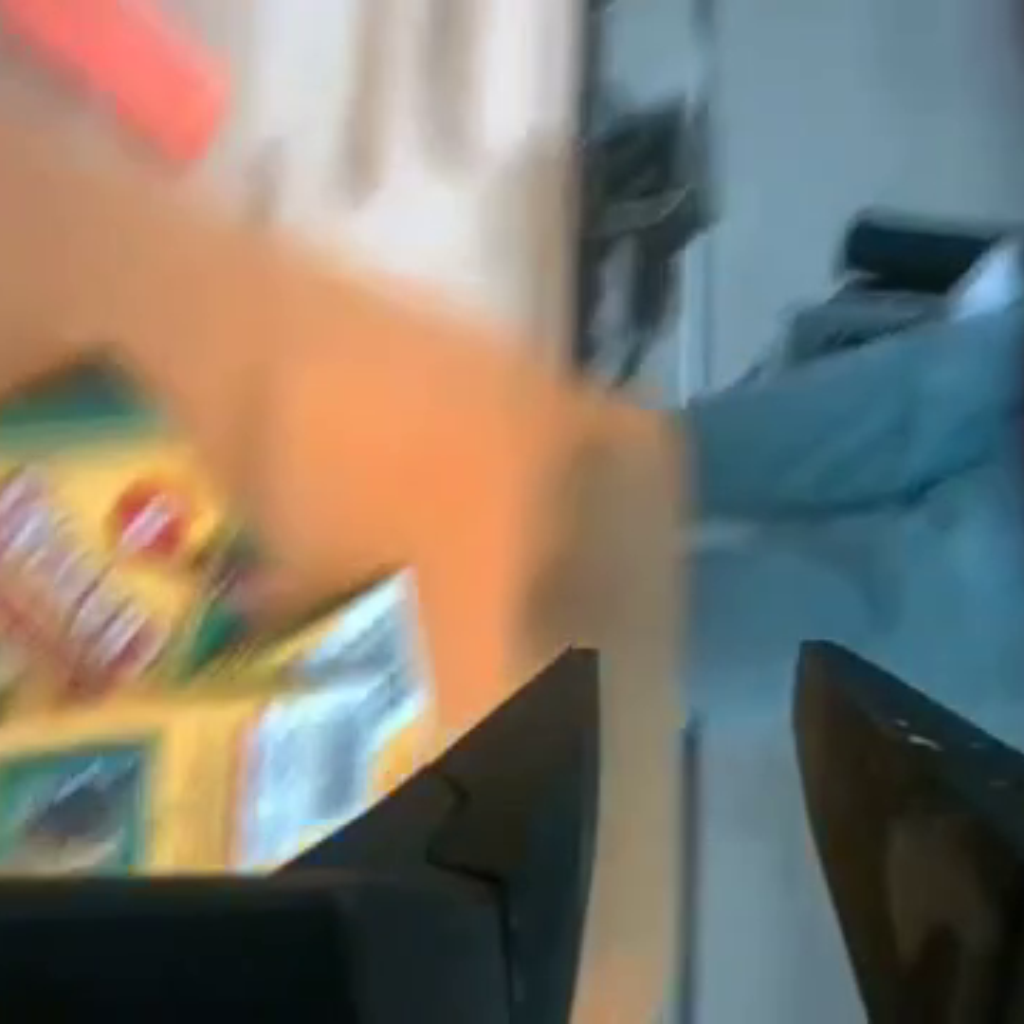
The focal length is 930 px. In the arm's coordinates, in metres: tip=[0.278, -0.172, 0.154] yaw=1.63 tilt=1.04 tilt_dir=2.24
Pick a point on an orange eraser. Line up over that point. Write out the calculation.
Orange eraser: pixel (115, 44)
Where the gripper would land: (89, 678)
Error right in the picture ~ -0.010 m (as if seen from straight overhead; perspective puts the point's pixel right of the landing spot)
Error up in the picture ~ 0.147 m
Picture right, in the arm's axes = (cos(yaw), sin(yaw)) = (cos(1.63), sin(1.63)) = (-0.059, 0.998)
Picture up, in the arm's axes = (-sin(yaw), cos(yaw)) = (-0.998, -0.059)
Move = error right * picture right + error up * picture up = -0.010 * (-0.059, 0.998) + 0.147 * (-0.998, -0.059) = (-0.146, -0.019) m
Goal = tip + move = (0.278, -0.172) + (-0.146, -0.019) = (0.132, -0.191) m
Length of the move = sqrt((-0.146)**2 + (-0.019)**2) = 0.147 m
Lined up before moving (within 0.02 m)? 0.147 >= 0.02, so no
